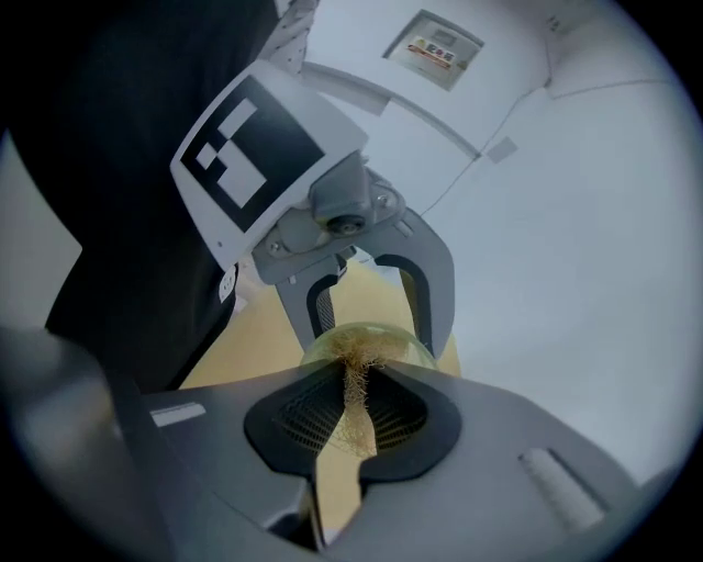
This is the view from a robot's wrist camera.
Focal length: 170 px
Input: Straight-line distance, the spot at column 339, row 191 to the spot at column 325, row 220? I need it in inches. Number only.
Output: 0.6
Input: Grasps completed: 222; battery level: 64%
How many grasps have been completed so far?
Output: 222 grasps
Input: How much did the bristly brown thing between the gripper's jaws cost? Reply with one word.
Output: Unknown
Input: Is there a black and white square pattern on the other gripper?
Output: Yes, there is a black and white marker on it.
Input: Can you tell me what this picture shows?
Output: A wide-angle view over a gripper's grey jaws shows a bristly brown item in front of a pale rounded object, with a second gripper bearing a black and white marker facing it over a yellowish surface.
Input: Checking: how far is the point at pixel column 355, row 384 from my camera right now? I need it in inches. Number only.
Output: 3.1
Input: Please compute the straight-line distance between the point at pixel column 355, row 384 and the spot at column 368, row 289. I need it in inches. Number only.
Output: 16.3
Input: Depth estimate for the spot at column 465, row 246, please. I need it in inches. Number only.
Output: 28.7
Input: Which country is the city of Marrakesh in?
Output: Marrakesh is in Morocco.
